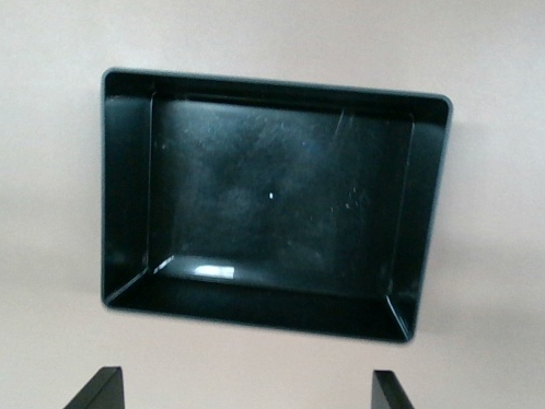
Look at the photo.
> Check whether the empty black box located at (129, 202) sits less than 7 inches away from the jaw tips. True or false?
False
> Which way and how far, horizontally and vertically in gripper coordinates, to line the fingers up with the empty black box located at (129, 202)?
Left: 6.1 inches; up: 2.0 inches
